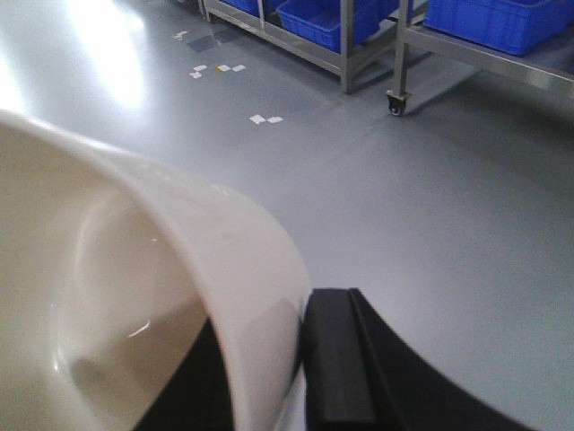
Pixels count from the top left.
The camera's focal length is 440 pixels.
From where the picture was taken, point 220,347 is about 86 millimeters away.
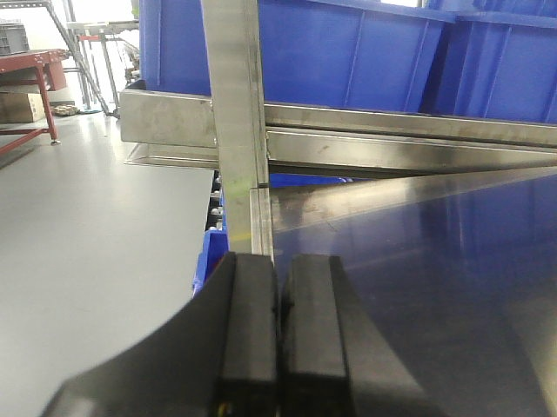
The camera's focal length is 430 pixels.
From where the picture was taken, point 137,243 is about 1865 millimeters away.
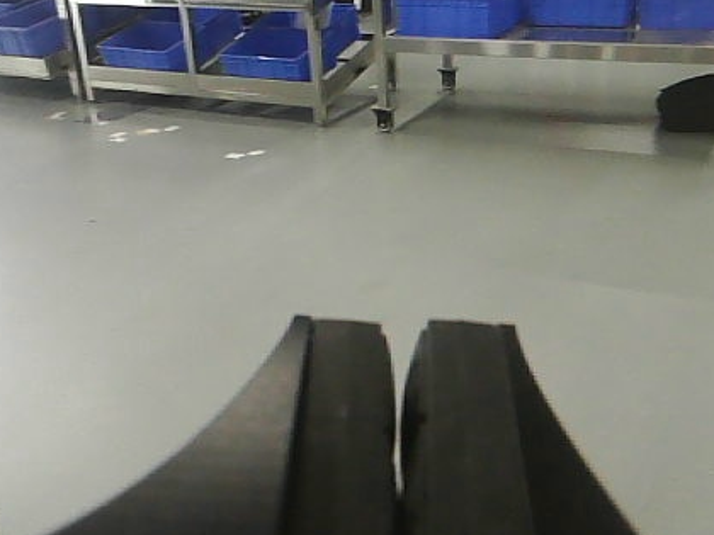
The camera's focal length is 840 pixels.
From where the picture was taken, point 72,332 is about 1932 millimeters away.
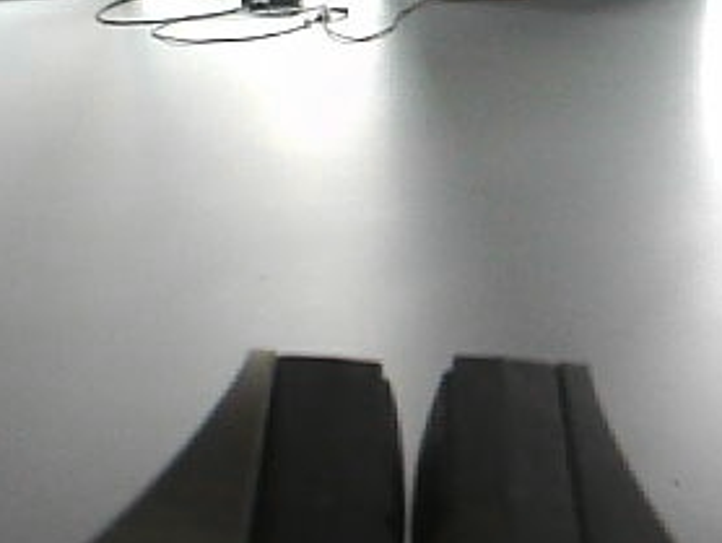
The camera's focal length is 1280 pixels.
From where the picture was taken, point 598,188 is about 2336 millimeters away.
